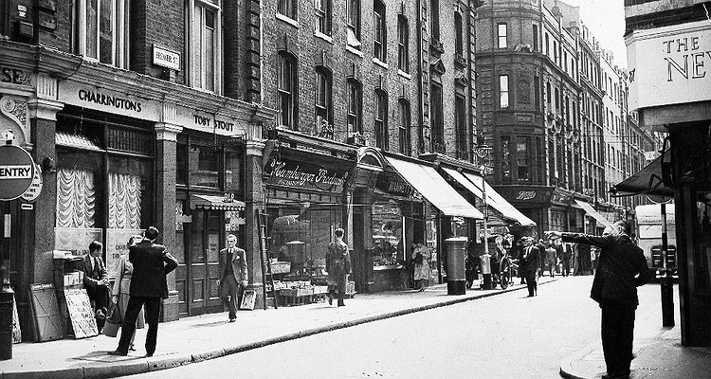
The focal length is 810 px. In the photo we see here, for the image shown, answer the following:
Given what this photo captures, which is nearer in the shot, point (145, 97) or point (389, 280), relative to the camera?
point (145, 97)

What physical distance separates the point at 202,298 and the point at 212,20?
21.3ft

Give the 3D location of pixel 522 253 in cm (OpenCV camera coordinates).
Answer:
(680, 260, 3297)

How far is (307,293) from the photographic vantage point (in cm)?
2073

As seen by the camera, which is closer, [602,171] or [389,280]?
[389,280]

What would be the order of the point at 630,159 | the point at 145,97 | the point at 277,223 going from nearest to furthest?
the point at 145,97 → the point at 277,223 → the point at 630,159

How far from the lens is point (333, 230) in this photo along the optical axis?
77.3ft

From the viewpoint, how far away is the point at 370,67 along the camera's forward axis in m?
26.4

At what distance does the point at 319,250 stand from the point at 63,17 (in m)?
10.4

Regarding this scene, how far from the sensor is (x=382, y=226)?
2661 cm

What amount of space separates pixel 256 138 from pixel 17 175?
30.4ft

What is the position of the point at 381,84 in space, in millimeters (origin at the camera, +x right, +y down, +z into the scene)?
(868, -3487, 27000)

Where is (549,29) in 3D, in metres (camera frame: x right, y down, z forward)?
(12.32, -10.15, 51.53)

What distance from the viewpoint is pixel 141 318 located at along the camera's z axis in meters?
14.8

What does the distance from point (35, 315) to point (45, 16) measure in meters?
5.00

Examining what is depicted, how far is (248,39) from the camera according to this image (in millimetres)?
19609

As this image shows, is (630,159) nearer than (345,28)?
No

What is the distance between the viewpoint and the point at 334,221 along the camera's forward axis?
2367 centimetres

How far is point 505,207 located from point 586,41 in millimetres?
33666

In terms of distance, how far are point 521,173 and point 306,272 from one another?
2856 centimetres

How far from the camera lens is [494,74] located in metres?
47.8

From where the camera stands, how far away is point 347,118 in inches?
976

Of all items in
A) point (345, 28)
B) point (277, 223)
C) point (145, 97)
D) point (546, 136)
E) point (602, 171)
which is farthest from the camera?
point (602, 171)
